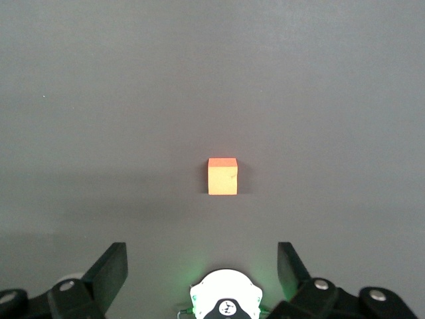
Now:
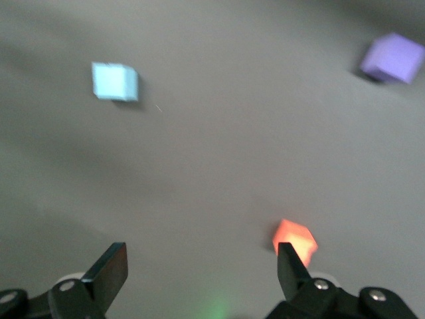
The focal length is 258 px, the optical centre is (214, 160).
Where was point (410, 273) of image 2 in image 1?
[350, 161]
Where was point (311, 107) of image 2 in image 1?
[179, 34]
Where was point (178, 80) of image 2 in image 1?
[44, 59]
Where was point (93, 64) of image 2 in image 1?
out of view
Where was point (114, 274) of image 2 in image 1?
on the gripper
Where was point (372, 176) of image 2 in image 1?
[269, 79]
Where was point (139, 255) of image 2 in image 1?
[93, 240]
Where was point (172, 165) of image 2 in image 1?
[80, 143]
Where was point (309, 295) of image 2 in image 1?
on the gripper
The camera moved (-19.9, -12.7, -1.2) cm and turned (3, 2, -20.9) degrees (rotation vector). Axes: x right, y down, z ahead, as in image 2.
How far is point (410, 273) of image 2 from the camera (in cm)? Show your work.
Same point in image 1: (350, 161)
Lens distortion: small
With the camera's turn undone = (350, 161) rotated by (-3, -2, 20.9) degrees = (328, 220)
Shift in x = 328 - 410 = -82 px
Pixels from centre = 328 - 214 = 114 px
Depth = (focal length * move right - pixels from centre * move ahead) / shift = (258 * (-19.9) - 114 * (-1.2)) / (-82) = (-5134.2 - (-136.8)) / (-82) = -4997.4 / (-82) = 60.9 cm
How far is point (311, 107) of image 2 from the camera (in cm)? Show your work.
Same point in image 1: (179, 34)
Lens distortion: small
With the camera's turn undone = (179, 34) rotated by (-3, -2, 20.9) degrees = (215, 44)
Shift in x = 215 - 311 = -96 px
Pixels from centre = 215 - 214 = 1 px
Depth = (focal length * move right - pixels from centre * move ahead) / shift = (258 * (-19.9) - 1 * (-1.2)) / (-96) = (-5134.2 - (-1.2)) / (-96) = -5133 / (-96) = 53.5 cm
